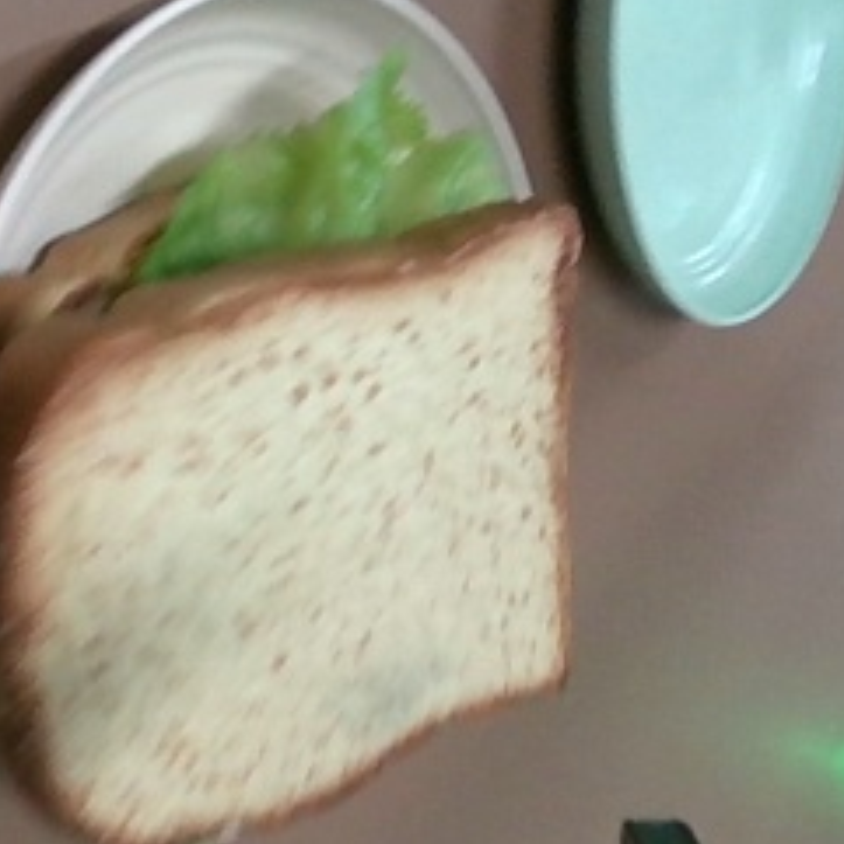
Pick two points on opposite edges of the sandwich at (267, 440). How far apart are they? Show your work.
True size ~ 13.3 cm
Opposite edges: (144, 199), (419, 739)
Apparent size = sqrt((419 - 144)**2 + (739 - 199)**2) = 606 px
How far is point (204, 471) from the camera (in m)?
0.26
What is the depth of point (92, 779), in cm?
24.9
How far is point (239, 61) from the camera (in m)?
0.32
